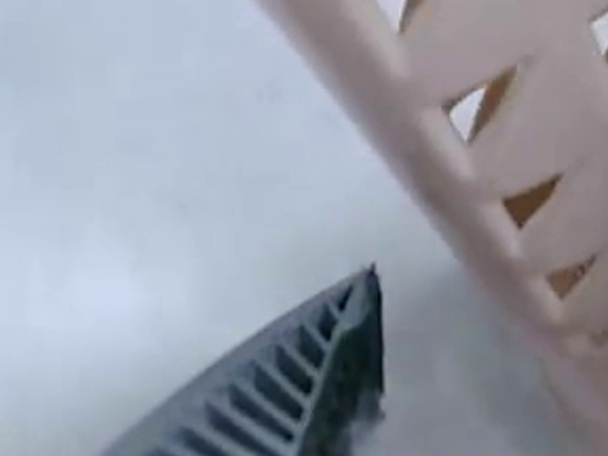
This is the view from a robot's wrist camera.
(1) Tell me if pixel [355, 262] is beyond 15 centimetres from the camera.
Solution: yes
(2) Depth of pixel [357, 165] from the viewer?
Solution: approximately 21.1 centimetres
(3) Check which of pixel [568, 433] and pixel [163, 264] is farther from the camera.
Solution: pixel [163, 264]
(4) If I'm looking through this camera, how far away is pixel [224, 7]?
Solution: approximately 23.1 centimetres
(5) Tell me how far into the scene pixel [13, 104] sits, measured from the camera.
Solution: approximately 24.5 centimetres
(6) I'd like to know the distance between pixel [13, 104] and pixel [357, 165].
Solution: approximately 9.1 centimetres
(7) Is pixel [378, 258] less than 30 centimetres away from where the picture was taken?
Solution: yes
